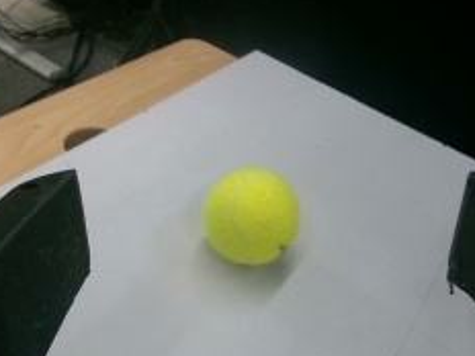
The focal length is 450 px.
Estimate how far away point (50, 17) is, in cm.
190.5
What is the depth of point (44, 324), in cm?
8.2
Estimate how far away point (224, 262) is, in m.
0.322
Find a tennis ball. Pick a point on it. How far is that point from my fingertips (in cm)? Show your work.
Where the fingertips would meet: pixel (260, 214), depth ≈ 10.8 cm
Tennis ball: pixel (252, 203), depth ≈ 28.0 cm
Ahead = object depth - fingertip depth = 28.0 - 10.8 = 17.2 cm
Right of the fingertips ≈ 0.3 cm
Down from the fingertips ≈ -1.4 cm
Straight-line distance = √(ahead² + right² + down²) = √(17.2² + 0.3² + (-1.4)²) = 17.3 cm
